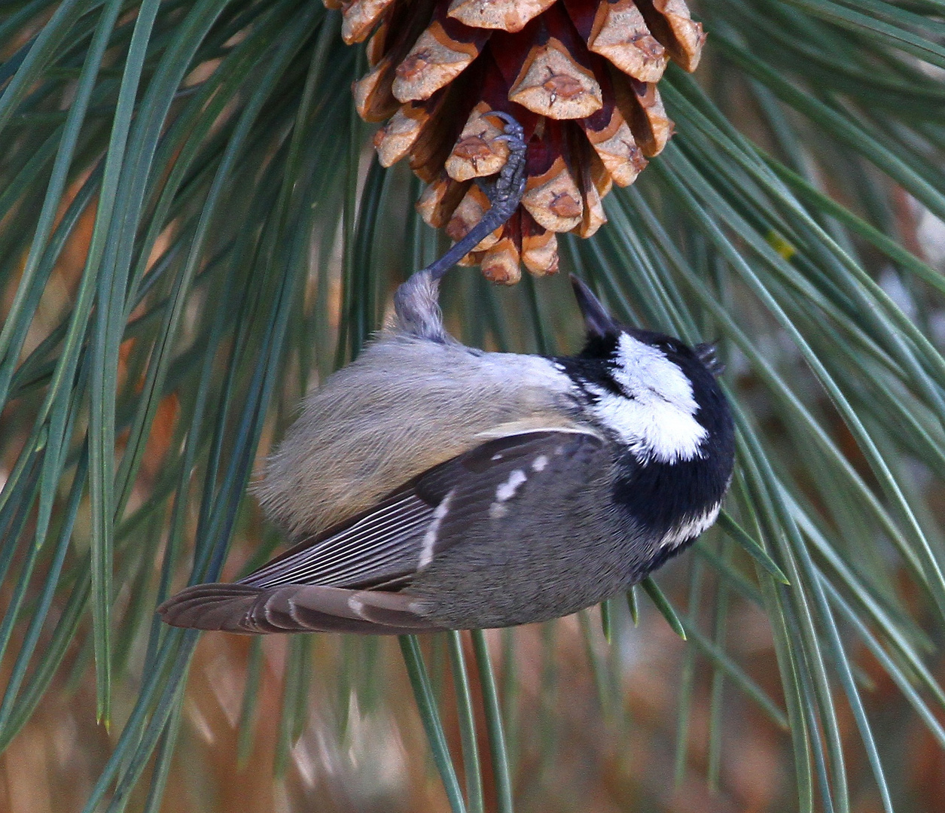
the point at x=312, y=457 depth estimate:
26.3 cm
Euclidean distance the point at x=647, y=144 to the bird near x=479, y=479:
6.1 cm
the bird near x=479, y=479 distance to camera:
24.8 cm
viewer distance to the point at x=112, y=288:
17.8 cm
